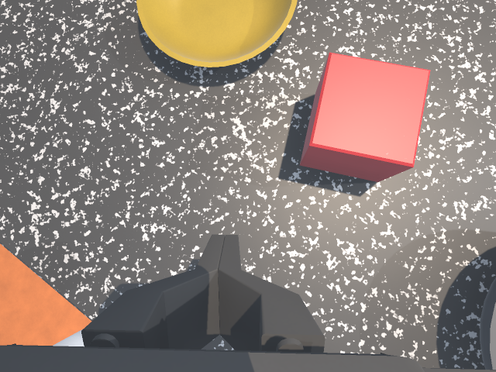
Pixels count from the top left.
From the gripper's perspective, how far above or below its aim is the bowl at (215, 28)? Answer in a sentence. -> To line the gripper up with the bowl at (215, 28) in its own frame, it must move 3.8 in up.
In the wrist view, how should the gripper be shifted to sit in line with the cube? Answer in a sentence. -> Aligning the claw with the cube in the gripper's frame takes 2.3 in right and 1.9 in up.
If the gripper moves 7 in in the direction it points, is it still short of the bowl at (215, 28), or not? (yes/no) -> No
